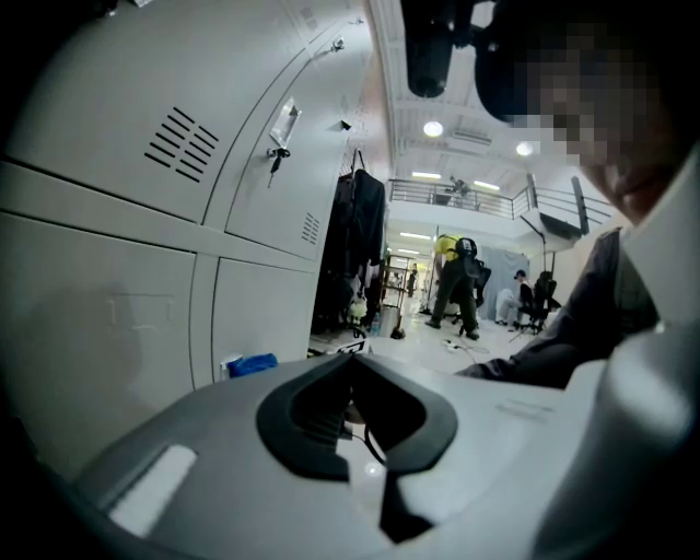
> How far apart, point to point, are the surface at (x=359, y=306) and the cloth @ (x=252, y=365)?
99.1 centimetres.
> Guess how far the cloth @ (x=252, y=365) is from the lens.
21.8 centimetres.
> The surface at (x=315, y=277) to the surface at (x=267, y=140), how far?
32.3 centimetres.
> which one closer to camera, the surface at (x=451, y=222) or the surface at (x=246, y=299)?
The surface at (x=246, y=299).
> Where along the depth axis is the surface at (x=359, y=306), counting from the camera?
118.2 centimetres.
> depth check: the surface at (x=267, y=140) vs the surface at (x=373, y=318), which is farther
The surface at (x=373, y=318).
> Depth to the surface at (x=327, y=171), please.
38.9 centimetres.
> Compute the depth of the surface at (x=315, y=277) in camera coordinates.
43.8 centimetres.
